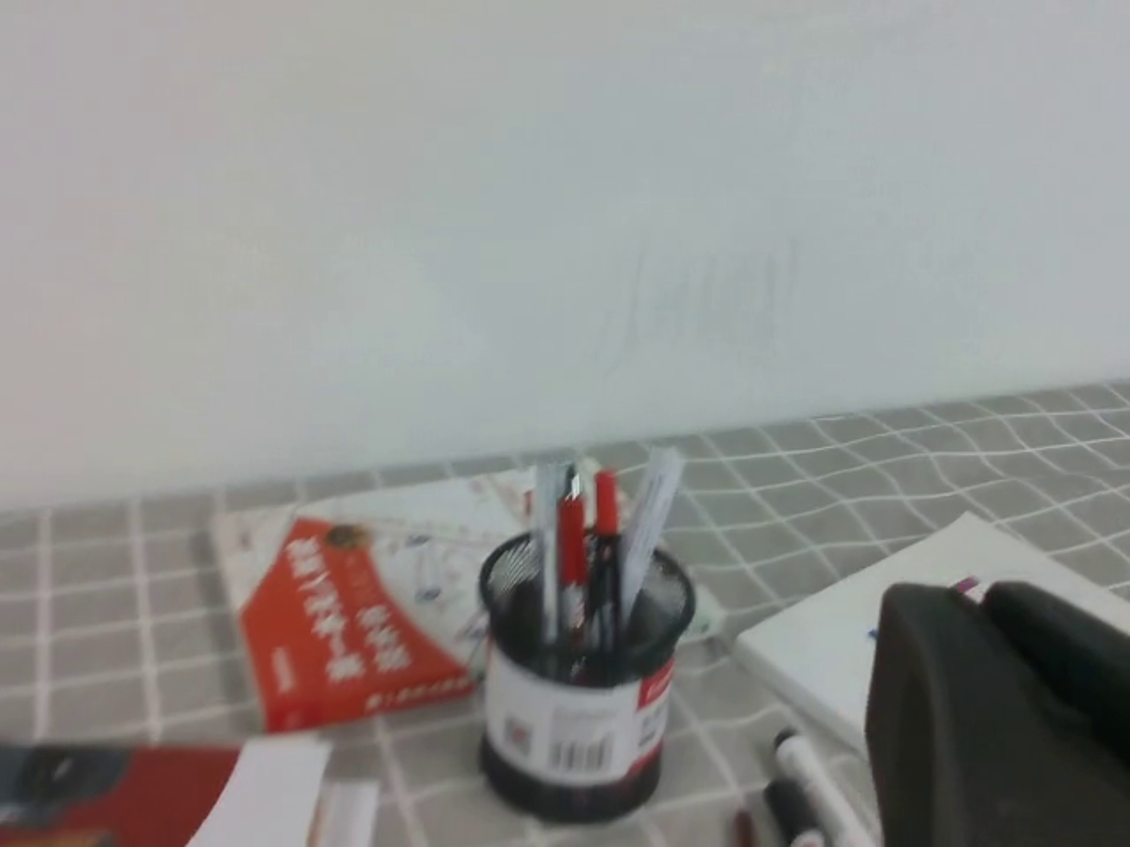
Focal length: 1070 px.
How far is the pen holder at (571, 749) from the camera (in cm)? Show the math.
Actual size ≈ 7.7 cm
Edge pixels: (487, 670), (667, 694)
Apparent size = √((667 - 487)² + (694 - 670)²) = 182 px
Distance = focal length · actual size / apparent size = 1070 · 7.7 / 182 = 45.3 cm
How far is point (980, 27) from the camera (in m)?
0.689
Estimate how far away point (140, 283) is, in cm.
60.6
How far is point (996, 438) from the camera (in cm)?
81.8
